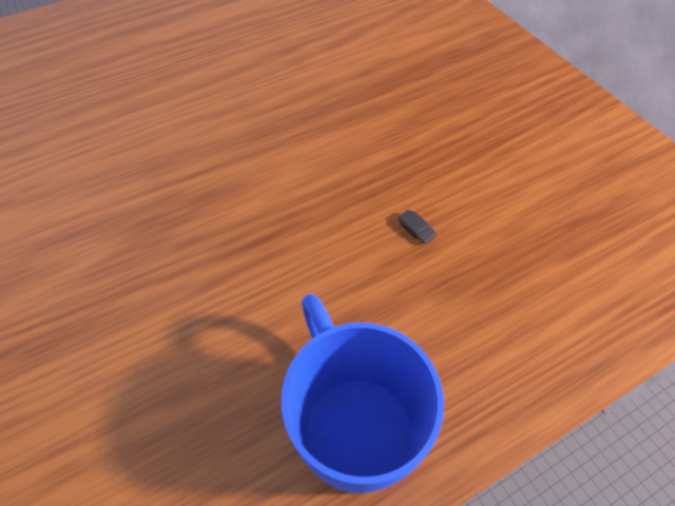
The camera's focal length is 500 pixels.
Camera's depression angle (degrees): 56
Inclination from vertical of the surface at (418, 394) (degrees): 5
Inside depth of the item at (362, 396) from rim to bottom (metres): 0.071
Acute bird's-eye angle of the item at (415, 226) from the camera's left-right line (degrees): 51
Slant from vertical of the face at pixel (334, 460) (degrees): 90
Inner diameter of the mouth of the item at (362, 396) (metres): 0.079
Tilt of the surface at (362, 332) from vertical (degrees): 3
